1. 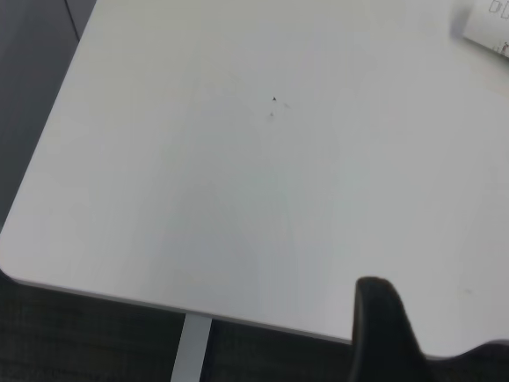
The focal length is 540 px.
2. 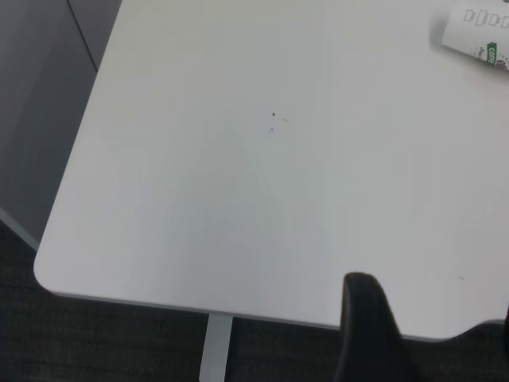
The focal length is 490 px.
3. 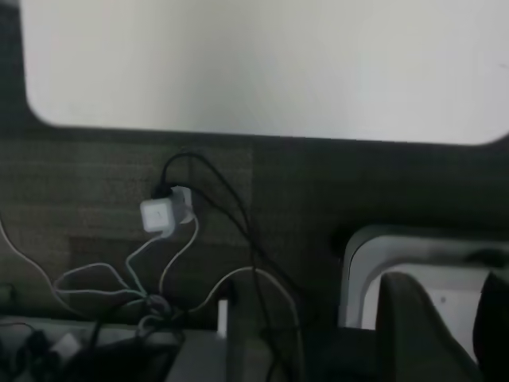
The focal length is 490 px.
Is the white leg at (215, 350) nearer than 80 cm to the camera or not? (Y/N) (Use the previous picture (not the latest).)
N

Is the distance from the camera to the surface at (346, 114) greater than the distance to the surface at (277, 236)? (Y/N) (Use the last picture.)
N

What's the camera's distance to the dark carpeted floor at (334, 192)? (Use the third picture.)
79 cm

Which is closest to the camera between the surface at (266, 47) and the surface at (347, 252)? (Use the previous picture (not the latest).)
the surface at (347, 252)

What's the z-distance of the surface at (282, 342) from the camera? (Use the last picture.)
76 cm

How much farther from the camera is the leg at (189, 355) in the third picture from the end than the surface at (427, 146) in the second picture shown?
56 cm

